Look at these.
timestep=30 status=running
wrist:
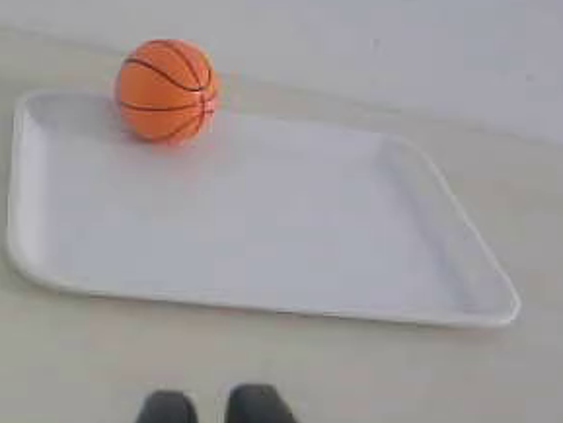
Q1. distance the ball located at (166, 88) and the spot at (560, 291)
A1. 24.4 cm

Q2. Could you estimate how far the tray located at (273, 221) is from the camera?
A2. 52.3 cm

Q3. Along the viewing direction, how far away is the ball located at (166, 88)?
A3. 52.9 cm

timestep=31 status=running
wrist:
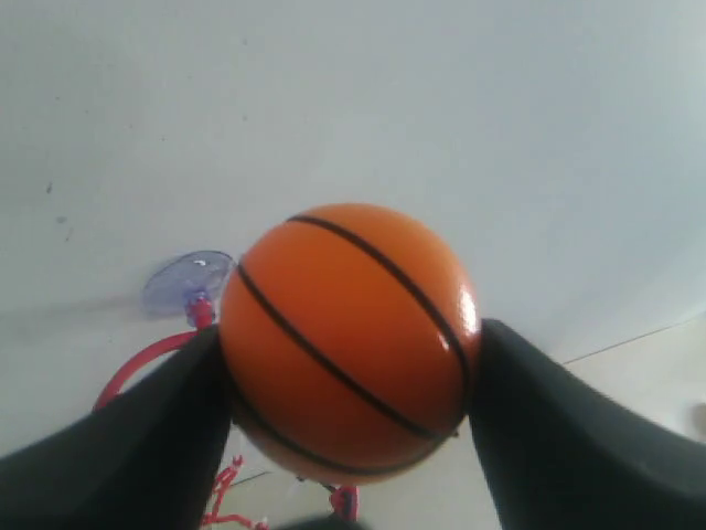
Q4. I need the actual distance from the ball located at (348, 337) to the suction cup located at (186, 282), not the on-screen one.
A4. 14.1 cm

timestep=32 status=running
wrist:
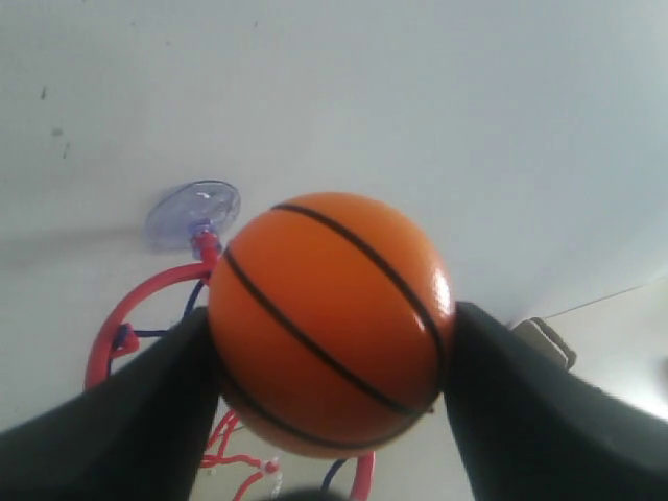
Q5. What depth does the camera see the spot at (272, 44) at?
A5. 16.8 cm

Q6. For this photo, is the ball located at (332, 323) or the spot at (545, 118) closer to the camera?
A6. the ball located at (332, 323)

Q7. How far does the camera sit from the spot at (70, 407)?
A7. 7.3 cm

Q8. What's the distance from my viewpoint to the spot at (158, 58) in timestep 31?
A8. 15.5 cm

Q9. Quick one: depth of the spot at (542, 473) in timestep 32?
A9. 6.9 cm

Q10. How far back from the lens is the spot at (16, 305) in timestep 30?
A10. 40.9 cm

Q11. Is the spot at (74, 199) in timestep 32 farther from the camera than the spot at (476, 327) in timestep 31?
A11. yes

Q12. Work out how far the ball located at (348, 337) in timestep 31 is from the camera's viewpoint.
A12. 9.9 cm

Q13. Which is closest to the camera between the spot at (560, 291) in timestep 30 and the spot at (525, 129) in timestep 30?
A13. the spot at (560, 291) in timestep 30

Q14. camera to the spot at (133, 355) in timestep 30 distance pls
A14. 40.2 cm

